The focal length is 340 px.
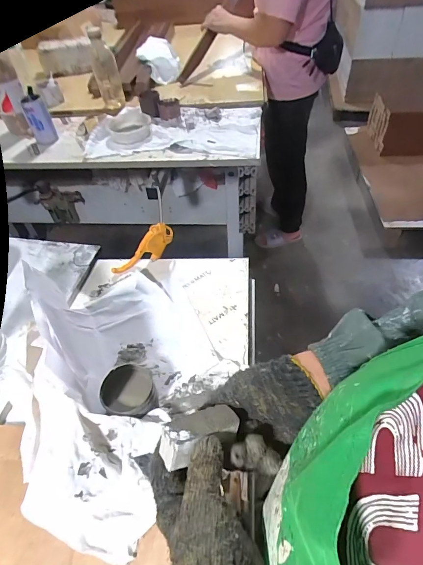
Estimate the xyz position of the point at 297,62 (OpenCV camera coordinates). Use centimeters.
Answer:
(31.5, -80.4, 125.3)

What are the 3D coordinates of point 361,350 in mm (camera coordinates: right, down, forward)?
(149, 67, 340)

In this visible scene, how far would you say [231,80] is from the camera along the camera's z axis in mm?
1263

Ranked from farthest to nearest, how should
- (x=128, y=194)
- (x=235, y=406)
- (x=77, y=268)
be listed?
(x=128, y=194)
(x=77, y=268)
(x=235, y=406)

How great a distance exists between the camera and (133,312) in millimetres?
558

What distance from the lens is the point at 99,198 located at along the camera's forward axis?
5.071 ft

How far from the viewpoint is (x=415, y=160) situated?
2.26m

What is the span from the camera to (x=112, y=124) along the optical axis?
104.3 centimetres

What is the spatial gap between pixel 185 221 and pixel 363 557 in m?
1.53

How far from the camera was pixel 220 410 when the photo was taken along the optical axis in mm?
320

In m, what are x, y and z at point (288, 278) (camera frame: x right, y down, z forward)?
(0.404, -0.019, 1.793)

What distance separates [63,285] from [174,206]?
1.03 m

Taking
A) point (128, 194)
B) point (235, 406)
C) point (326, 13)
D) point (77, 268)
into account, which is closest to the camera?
point (235, 406)

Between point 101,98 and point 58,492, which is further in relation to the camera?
point 101,98

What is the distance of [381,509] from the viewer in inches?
6.91

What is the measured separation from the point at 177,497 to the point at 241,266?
0.39m

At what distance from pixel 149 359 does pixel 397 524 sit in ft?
1.25

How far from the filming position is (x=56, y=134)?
106.0 centimetres

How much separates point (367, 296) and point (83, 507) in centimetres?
164.3

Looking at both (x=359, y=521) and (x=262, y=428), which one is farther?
(x=262, y=428)

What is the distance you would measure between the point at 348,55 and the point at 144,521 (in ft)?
9.05

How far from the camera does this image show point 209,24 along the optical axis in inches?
48.86

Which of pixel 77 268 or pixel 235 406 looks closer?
pixel 235 406
